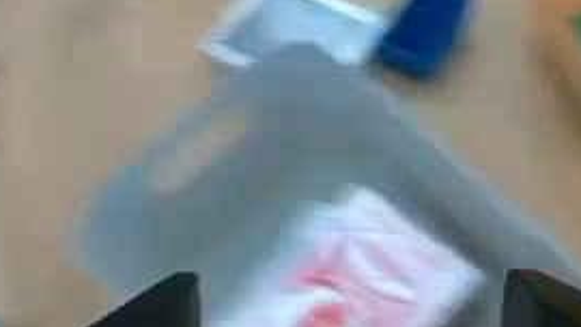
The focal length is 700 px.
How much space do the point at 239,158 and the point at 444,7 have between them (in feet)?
0.43

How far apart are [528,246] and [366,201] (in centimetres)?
7.7

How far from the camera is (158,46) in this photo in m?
0.44

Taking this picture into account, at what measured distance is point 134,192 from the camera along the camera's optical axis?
31.1 cm

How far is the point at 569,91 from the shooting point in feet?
1.12

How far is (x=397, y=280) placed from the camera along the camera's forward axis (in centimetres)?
28.0

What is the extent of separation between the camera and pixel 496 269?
0.944 ft

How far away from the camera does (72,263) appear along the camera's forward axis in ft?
1.26

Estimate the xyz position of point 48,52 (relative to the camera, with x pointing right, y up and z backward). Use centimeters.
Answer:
(-16.5, 7.6, -47.4)

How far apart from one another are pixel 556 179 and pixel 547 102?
0.04 metres

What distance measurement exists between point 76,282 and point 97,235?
88mm

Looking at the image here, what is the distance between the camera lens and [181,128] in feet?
1.00

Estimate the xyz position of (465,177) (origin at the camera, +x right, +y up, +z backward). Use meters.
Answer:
(0.064, -0.005, -0.253)

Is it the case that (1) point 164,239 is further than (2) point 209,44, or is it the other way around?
(2) point 209,44

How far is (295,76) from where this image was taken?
12.40 inches

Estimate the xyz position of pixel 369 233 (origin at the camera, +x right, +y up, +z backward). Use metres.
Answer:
(0.033, -0.030, -0.294)

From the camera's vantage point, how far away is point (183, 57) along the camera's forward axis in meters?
0.43

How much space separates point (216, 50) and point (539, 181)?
0.19m

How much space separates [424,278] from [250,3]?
8.23 inches

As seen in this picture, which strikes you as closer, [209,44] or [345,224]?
[345,224]

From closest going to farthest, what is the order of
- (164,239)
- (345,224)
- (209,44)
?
(345,224) → (164,239) → (209,44)

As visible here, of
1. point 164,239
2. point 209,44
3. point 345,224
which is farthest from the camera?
point 209,44
